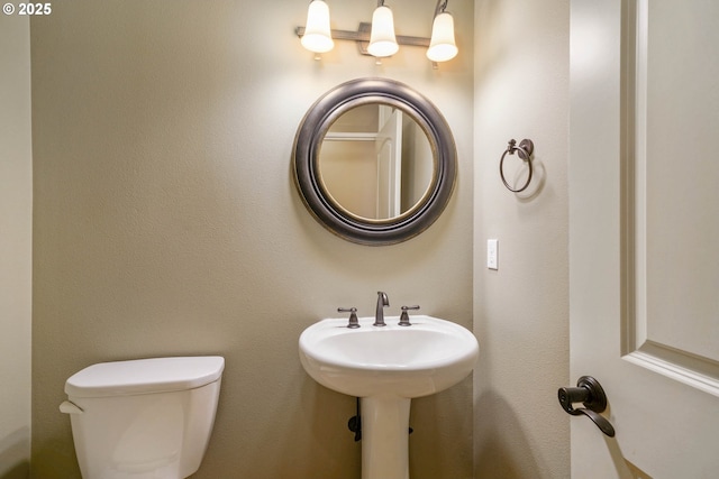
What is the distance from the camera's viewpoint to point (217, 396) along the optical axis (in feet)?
3.84

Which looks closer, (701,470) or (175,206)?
(701,470)

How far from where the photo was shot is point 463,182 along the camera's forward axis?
4.72 feet

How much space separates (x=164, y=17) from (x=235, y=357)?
56.7 inches

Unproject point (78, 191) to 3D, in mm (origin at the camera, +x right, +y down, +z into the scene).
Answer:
(-1124, -193, 1244)

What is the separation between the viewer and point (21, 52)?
1.19 m

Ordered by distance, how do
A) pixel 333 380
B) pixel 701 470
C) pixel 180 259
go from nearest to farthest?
pixel 701 470
pixel 333 380
pixel 180 259

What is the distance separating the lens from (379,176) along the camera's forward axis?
4.54ft

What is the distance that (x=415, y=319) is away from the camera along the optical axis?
1.37m

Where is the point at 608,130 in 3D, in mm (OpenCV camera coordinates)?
(428, -188, 536)

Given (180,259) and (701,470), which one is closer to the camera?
(701,470)

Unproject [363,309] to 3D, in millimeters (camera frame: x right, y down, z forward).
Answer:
(17, 307, 1374)

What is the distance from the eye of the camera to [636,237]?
496 millimetres

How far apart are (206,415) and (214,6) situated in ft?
5.33

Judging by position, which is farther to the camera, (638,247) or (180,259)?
(180,259)

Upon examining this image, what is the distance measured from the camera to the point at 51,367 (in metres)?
1.23

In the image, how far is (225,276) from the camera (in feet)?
4.29

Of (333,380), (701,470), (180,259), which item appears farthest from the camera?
(180,259)

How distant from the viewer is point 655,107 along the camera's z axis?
0.47 m

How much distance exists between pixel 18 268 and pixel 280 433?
1.20 metres

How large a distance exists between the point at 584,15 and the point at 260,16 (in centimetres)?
124

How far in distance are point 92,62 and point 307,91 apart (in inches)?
33.6

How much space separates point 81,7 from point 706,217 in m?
1.99
